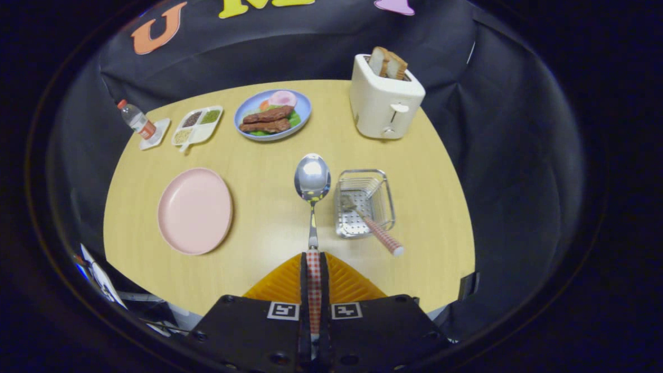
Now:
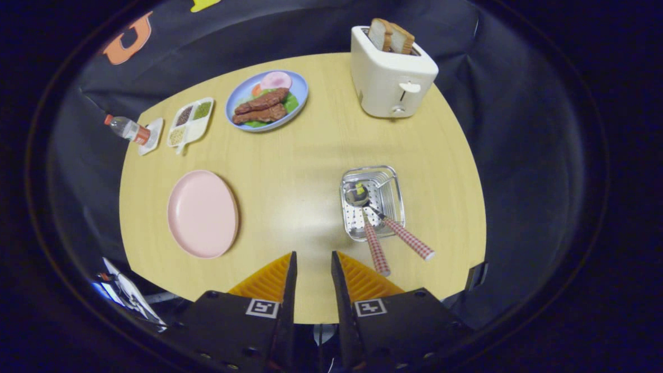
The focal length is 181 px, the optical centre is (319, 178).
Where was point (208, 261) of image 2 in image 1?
[193, 258]
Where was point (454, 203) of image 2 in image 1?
[441, 215]
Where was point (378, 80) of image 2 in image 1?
[373, 102]
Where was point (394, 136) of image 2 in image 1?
[385, 156]
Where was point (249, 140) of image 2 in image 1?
[252, 148]
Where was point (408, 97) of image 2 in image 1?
[398, 118]
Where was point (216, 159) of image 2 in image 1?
[218, 161]
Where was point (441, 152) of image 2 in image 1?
[427, 170]
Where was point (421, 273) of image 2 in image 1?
[412, 281]
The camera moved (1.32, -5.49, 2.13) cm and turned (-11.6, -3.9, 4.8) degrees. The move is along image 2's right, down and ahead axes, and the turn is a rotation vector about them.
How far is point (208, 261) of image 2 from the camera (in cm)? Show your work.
Match in image 1: (193, 258)
Lens distortion: too large to triangulate
Estimated depth ≈ 30.3 cm
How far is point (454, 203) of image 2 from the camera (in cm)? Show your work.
Match in image 1: (441, 215)
Lens distortion: too large to triangulate
Estimated depth ≈ 28.8 cm
